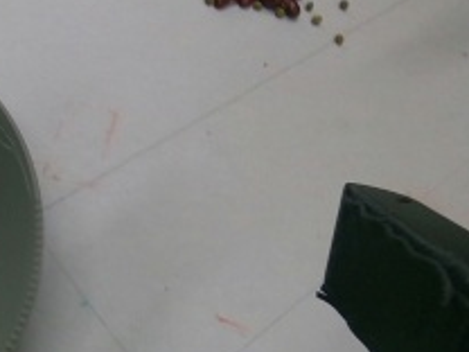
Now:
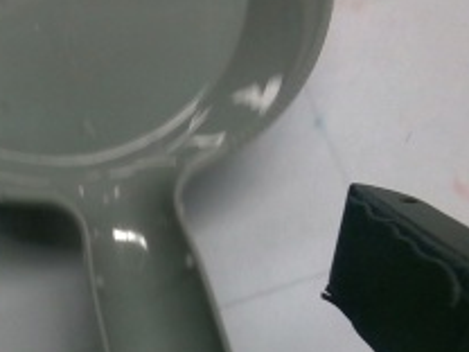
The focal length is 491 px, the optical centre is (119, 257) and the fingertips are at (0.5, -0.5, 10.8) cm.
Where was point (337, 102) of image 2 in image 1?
[97, 278]
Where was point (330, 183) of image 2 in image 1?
out of view
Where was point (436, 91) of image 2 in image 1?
[178, 240]
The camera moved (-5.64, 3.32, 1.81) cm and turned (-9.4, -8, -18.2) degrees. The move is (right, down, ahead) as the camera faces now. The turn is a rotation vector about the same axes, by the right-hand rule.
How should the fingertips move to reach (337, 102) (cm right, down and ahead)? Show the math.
In image 1: (97, 278)
Lens distortion: small
With the camera's turn undone = (97, 278) rotated by (9.4, 8, 18.2) degrees = (172, 201)
Disparity in x = 172 - 337 = -165 px
Pixels from centre = 172 - 119 = 53 px
Depth = (focal length * move right - pixels from centre * move ahead) / disparity = (491 * (-5.64) - 53 * 1.81) / (-165) = (-2769.24 - 95.93) / (-165) = -2865.17 / (-165) = 17.4 cm
Right of the camera = (x - centre x) * depth / focal length = (337 - 119) * 17.4 / 491 = 7.7 cm
Down from the camera = (y - centre y) * depth / focal length = (102 - 257) * 17.4 / 491 = -5.5 cm
From the fingertips = (right, down, depth) - fingertips = (7.7, -5.5, 17.4) - (0.5, -0.5, 10.8) = (7.2, -5.0, 6.6) cm
Between the fingers? no
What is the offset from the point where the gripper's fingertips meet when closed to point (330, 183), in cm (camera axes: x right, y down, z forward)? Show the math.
In image 1: out of view, so can't triangulate
Depth ~ 16.5 cm
Right of the camera = (x - centre x) * depth / focal length = (330 - 119) * 16.5 / 491 = 7.1 cm
Down from the camera = (y - centre y) * depth / focal length = (183 - 257) * 16.5 / 491 = -2.5 cm
From the fingertips = (right, down, depth) - fingertips = (7.1, -2.5, 16.5) - (0.5, -0.5, 10.8) = (6.6, -2.0, 5.7) cm
Between the fingers? no
